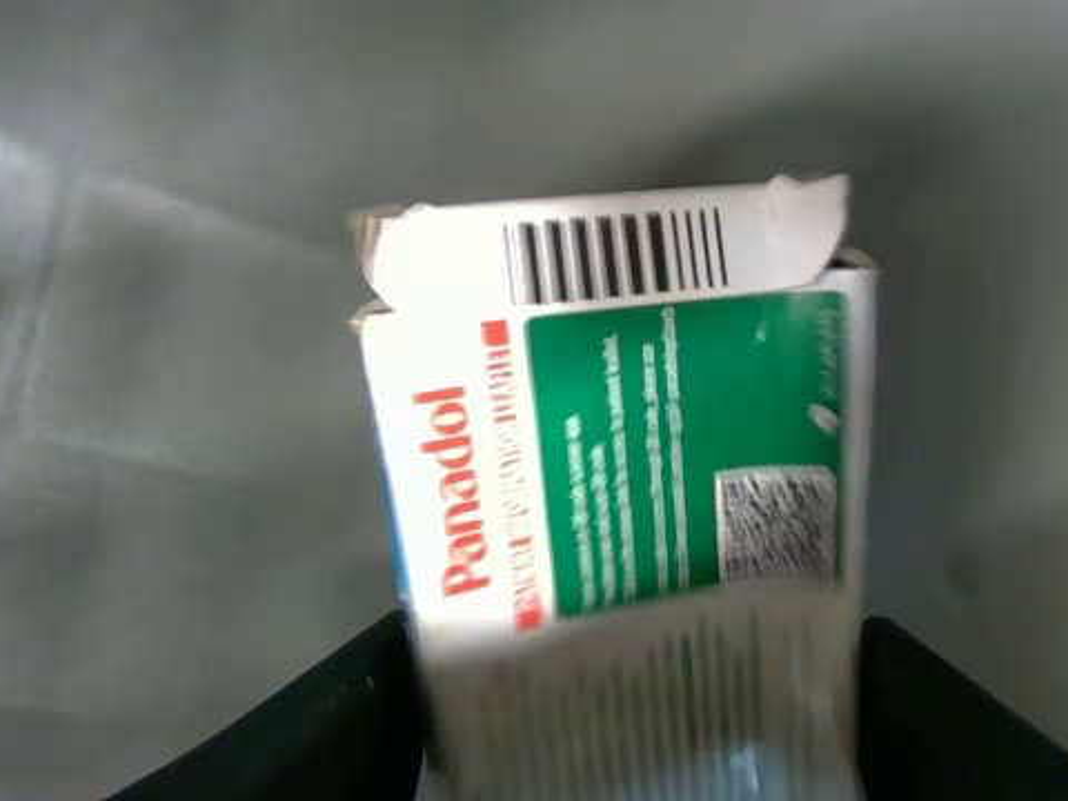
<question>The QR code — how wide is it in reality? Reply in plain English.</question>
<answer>Just about 12mm.</answer>
